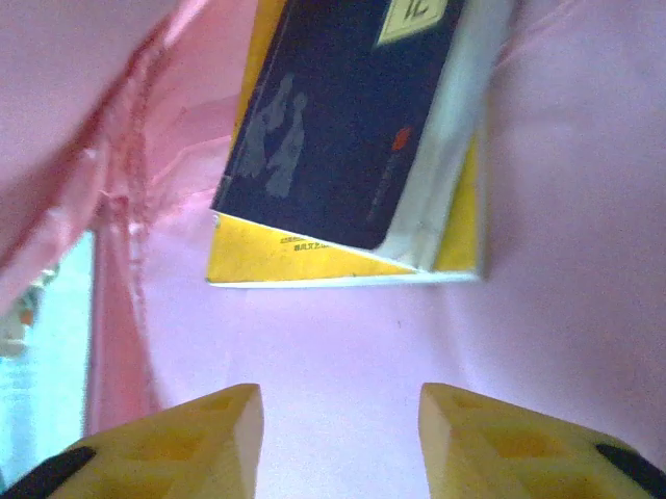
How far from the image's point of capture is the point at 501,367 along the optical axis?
129 millimetres

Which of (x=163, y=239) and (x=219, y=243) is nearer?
(x=219, y=243)

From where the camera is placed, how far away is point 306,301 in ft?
0.602

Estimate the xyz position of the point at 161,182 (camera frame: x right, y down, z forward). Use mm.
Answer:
(-118, -49, 277)

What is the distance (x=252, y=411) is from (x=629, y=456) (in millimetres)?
66

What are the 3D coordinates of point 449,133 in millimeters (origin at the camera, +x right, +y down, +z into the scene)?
(36, -38, 129)

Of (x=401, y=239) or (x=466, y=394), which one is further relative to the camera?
(x=401, y=239)

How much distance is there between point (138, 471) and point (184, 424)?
13 mm

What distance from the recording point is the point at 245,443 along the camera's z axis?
8.0 cm

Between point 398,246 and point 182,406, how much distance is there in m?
0.078

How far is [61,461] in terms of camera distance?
61mm

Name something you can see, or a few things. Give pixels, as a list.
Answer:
- books [333,135]

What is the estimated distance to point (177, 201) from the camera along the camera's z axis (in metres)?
0.262

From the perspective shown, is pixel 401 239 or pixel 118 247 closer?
pixel 401 239

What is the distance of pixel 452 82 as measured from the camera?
5.06 inches

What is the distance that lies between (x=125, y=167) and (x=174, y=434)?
27.0cm

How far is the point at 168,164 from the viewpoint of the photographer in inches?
10.82

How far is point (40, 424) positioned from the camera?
40.2 cm
